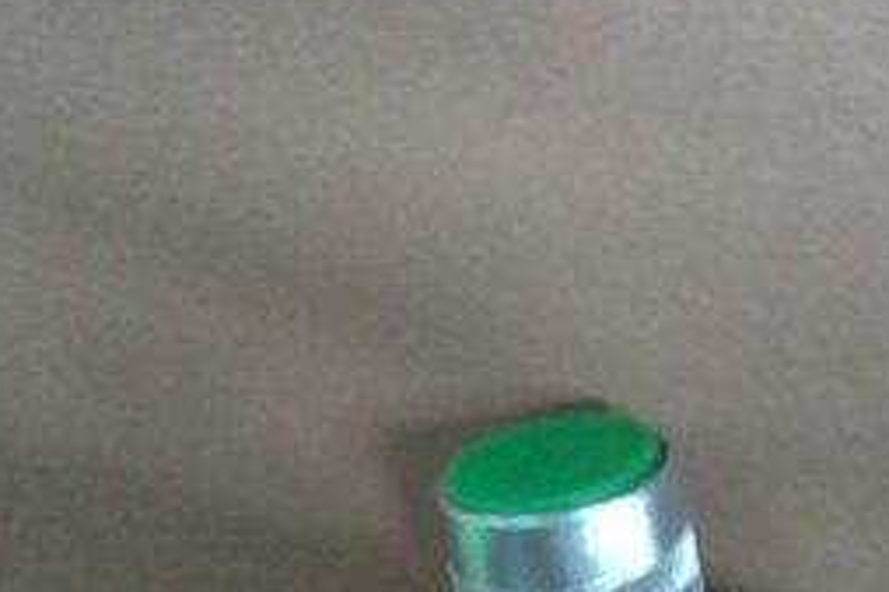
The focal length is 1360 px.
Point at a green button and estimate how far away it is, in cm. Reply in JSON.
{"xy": [561, 464], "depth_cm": 14.4}
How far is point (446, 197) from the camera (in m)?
0.151
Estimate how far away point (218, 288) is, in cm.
15.5
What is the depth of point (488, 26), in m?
0.145
